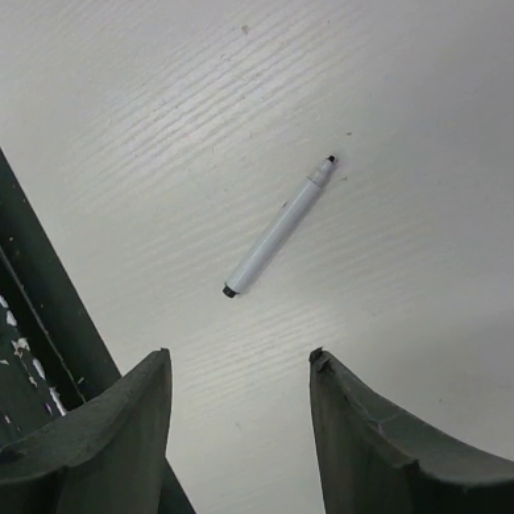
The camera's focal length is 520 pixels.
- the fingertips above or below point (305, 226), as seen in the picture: below
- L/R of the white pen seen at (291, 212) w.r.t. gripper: right
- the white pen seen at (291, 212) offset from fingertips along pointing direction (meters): 0.11
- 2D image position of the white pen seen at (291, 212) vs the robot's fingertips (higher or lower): higher
